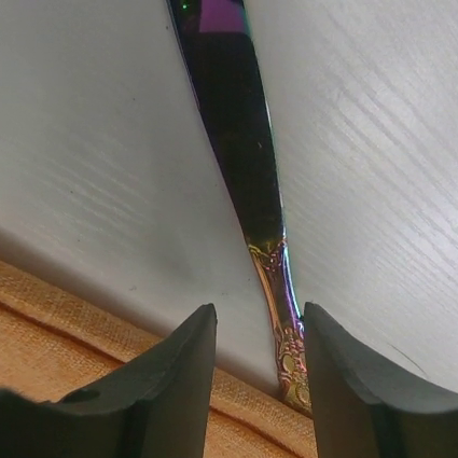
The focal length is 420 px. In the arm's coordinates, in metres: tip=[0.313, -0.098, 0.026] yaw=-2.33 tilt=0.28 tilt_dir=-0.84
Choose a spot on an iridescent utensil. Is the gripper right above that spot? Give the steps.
Iridescent utensil: at (211, 27)
Going straight down, the gripper lands at: (257, 288)
Gap right in the picture ≈ -0.010 m
Gap up in the picture ≈ 0.089 m
Picture right, in the arm's axes = (cos(yaw), sin(yaw)) = (cos(-2.33), sin(-2.33)) = (-0.688, -0.725)
Picture up, in the arm's axes = (-sin(yaw), cos(yaw)) = (0.725, -0.688)
Move = gap right * picture right + gap up * picture up = -0.010 * (-0.688, -0.725) + 0.089 * (0.725, -0.688) = (0.071, -0.054) m
Target = tip + move = (0.313, -0.098) + (0.071, -0.054) = (0.384, -0.152) m
Length of the move = sqrt(0.071^2 + (-0.054)^2) = 0.089 m
Lined up (within 0.02 m)? 0.089 >= 0.02, so no
